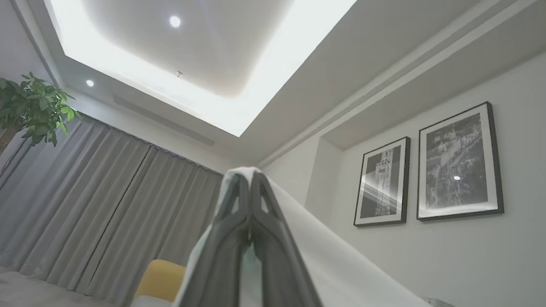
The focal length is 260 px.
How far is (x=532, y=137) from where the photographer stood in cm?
120.2

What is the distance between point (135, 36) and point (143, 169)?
5.953 ft

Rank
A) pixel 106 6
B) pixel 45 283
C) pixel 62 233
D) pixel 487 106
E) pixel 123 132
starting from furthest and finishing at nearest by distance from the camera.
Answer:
pixel 123 132
pixel 62 233
pixel 45 283
pixel 106 6
pixel 487 106

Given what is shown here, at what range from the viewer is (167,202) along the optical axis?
3490 mm

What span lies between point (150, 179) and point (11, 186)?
160.3 cm

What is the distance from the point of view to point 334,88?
2.276 metres

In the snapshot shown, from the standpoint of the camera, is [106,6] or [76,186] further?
[76,186]

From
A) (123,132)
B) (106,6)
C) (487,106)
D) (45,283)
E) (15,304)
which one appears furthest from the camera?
(123,132)

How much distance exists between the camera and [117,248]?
9.936 feet

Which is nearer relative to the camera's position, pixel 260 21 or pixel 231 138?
pixel 260 21

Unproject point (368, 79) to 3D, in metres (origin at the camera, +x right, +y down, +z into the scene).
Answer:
(0.743, -0.585, 2.102)

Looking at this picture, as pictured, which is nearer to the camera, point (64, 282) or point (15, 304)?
point (15, 304)

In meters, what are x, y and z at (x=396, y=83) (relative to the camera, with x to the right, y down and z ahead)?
(0.848, -0.484, 1.854)

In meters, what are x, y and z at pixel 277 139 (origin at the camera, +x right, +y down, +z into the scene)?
(0.054, -0.178, 3.184)

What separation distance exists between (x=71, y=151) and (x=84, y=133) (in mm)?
296

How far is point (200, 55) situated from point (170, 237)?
239.7cm

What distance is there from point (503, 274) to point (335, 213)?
1.231m

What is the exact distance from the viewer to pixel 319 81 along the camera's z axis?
2252 mm

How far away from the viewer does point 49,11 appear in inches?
85.08

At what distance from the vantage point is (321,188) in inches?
91.52

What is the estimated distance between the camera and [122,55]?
2690mm

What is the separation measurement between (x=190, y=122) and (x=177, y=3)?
5.498 feet

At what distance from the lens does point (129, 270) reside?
3013mm
